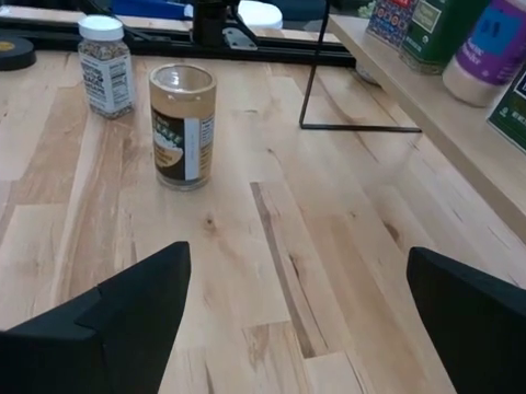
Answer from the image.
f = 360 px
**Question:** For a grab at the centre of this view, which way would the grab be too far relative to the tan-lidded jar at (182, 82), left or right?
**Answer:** Right.

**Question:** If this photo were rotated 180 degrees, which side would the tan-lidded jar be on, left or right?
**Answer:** Right.

